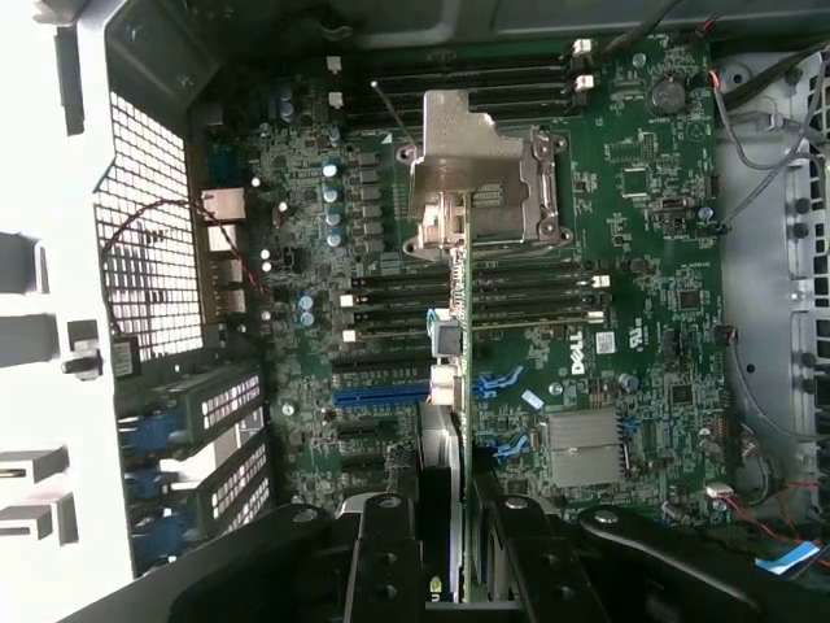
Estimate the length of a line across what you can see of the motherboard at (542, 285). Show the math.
True size ~ 28.3 cm
Opposite edges: (258, 300), (719, 276)
Size in the image = sqrt((719 - 258)**2 + (300 - 276)**2) = 462 px
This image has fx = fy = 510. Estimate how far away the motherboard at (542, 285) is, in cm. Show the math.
Depth = focal length * true size / size in the image = 510 * 28.3 / 462 = 31.2 cm
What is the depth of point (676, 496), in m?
0.318
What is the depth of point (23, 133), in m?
0.328
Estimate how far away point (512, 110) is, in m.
0.305
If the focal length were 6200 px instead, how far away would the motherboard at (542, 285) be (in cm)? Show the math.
Depth = focal length * true size / size in the image = 6200 * 28.3 / 462 = 379.8 cm
